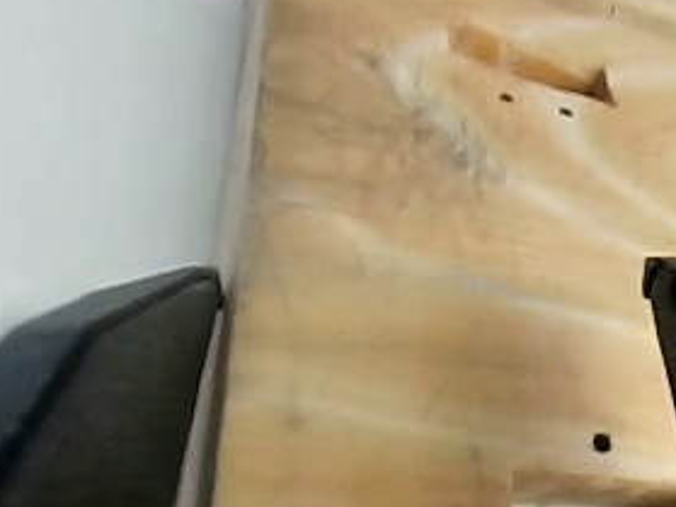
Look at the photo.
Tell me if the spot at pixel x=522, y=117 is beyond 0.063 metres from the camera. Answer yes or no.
yes
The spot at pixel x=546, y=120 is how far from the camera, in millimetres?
About 129 millimetres.
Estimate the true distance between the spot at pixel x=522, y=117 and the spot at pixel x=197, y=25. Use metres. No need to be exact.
Best guess: 0.07 metres.
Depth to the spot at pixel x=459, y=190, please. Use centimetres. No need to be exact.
Somewhere near 11 centimetres.
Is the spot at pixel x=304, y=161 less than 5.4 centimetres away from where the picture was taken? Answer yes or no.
no
